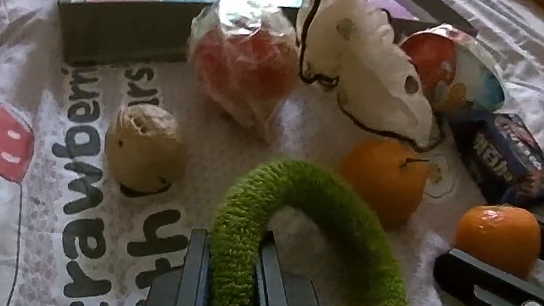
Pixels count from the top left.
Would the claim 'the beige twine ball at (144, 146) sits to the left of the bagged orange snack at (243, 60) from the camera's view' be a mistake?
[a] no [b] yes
a
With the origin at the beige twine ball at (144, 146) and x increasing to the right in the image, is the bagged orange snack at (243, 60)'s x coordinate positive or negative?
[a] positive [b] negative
a
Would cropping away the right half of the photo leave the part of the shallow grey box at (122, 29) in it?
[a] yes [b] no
a
